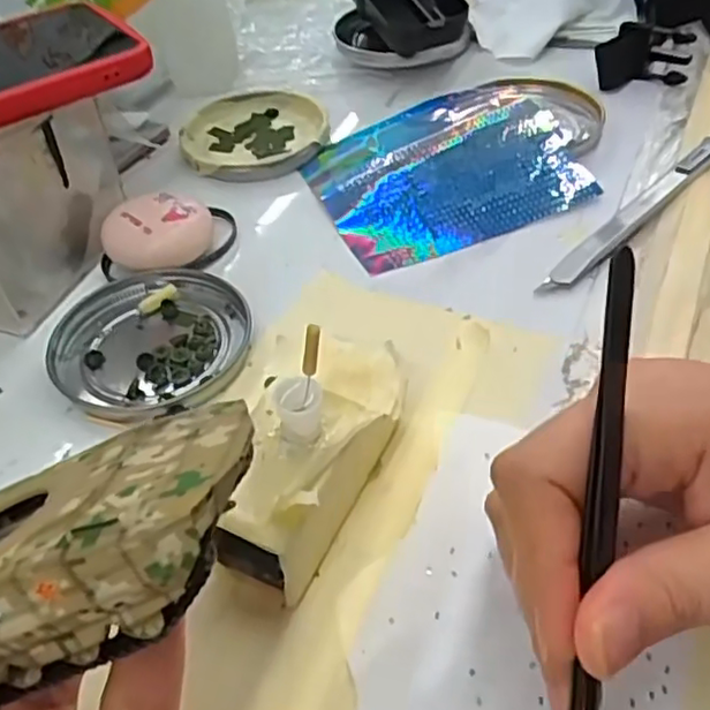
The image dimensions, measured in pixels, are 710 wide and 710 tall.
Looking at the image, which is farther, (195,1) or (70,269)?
(195,1)

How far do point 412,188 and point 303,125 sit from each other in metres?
0.093

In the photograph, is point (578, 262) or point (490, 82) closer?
point (578, 262)

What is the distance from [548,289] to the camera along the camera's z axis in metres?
0.309

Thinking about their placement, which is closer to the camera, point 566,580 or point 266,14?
point 566,580

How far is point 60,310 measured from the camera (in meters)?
0.317

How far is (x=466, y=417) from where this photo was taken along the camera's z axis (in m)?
0.268

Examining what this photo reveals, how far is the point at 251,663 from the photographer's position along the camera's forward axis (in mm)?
208

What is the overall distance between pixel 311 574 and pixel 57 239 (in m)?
0.194

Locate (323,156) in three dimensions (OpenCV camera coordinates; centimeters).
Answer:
(-1.7, -10.5, 38.8)

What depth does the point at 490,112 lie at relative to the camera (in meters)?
0.387

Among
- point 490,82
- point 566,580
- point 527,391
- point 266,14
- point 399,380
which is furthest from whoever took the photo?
point 266,14

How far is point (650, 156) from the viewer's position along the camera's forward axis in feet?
1.228

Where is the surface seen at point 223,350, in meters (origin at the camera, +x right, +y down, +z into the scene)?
(-0.053, -0.002, 0.297)

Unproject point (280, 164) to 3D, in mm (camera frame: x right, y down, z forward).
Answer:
(-39, -101, 390)

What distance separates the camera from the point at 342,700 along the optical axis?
20.0 cm

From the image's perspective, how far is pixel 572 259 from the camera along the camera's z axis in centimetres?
31.3

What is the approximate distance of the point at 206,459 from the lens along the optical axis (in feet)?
0.416

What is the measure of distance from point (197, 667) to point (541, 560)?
10.4cm

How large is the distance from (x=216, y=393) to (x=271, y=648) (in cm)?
10.3

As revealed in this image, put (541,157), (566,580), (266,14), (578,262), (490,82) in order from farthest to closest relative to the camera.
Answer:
(266,14) > (490,82) > (541,157) > (578,262) > (566,580)

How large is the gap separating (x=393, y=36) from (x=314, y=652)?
34.5 centimetres

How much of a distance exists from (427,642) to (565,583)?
61 mm
